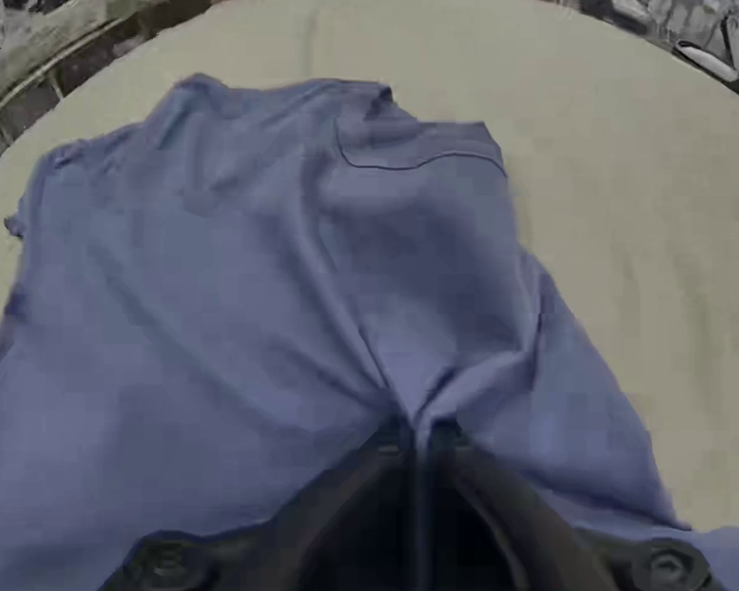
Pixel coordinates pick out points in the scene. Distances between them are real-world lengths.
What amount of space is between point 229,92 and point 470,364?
29.6 centimetres

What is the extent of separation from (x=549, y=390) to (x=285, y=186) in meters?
0.174

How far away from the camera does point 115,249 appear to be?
0.190 metres

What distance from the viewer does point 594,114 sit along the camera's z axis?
0.848 feet

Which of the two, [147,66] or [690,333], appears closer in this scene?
[690,333]

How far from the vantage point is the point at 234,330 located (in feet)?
0.531

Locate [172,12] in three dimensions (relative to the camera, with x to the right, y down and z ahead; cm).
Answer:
(-95.6, -124.0, 107.7)

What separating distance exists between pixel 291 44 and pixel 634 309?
1.373 feet

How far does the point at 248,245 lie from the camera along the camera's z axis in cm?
18.1

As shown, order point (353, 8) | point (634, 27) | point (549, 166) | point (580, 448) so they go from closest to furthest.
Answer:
1. point (580, 448)
2. point (549, 166)
3. point (353, 8)
4. point (634, 27)

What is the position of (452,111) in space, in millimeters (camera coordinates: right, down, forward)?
(62, -145, 242)

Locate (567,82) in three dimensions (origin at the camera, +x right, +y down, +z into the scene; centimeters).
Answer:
(21.4, -23.7, 29.5)

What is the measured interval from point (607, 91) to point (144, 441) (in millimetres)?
522

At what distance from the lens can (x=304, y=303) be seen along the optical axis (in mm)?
163

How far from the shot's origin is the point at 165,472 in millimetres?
133

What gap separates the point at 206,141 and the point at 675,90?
2.197 ft

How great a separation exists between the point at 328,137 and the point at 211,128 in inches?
4.16

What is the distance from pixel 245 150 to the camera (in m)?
0.217

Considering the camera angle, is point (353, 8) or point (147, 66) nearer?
point (147, 66)

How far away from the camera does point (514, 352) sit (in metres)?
0.140

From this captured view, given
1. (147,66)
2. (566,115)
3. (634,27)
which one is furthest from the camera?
(634,27)

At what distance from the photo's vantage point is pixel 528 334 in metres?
0.143

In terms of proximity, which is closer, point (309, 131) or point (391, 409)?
point (391, 409)
